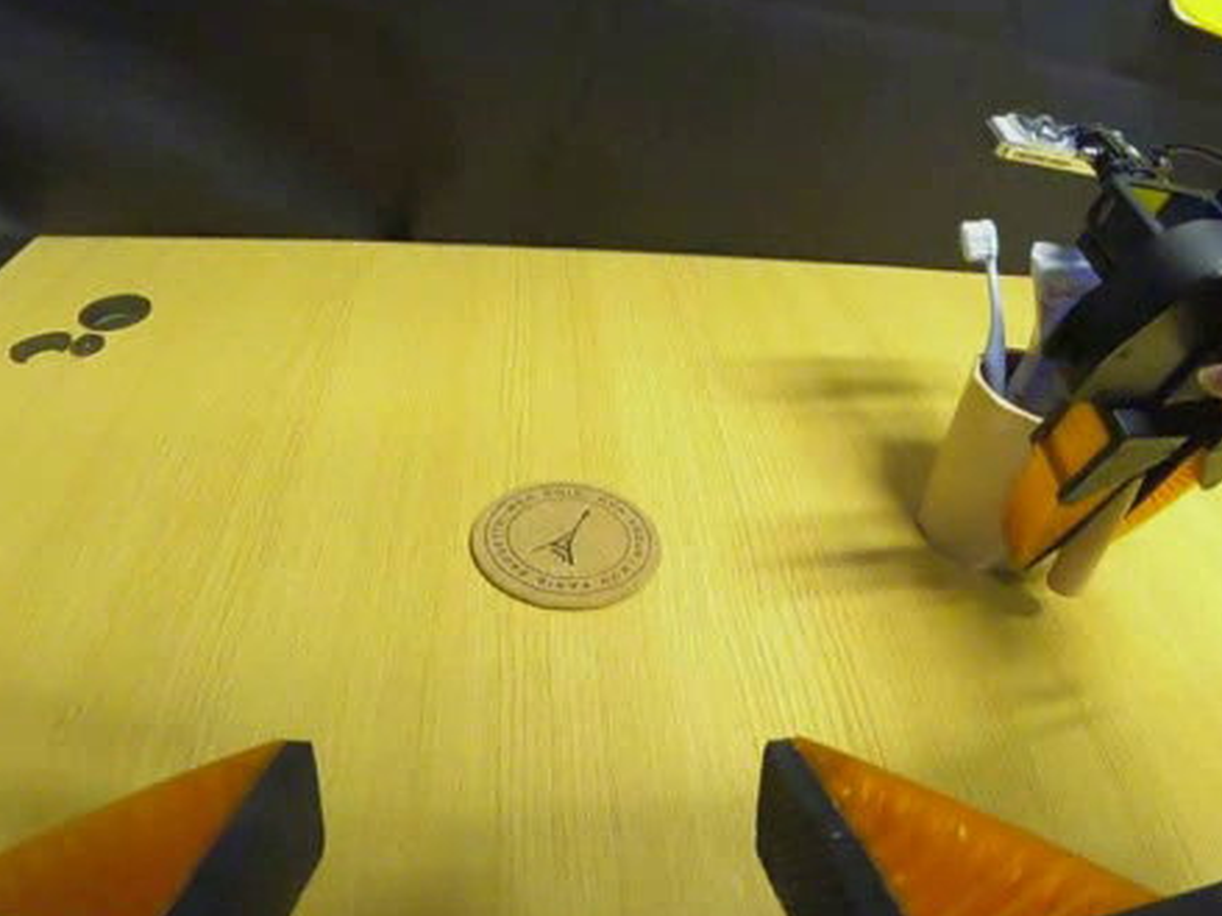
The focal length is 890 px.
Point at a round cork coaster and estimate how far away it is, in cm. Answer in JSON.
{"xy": [566, 547], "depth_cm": 41.8}
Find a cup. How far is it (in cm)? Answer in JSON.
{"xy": [981, 471], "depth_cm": 39.3}
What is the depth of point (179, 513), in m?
0.409
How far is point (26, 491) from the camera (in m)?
0.404
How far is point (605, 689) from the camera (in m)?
0.345
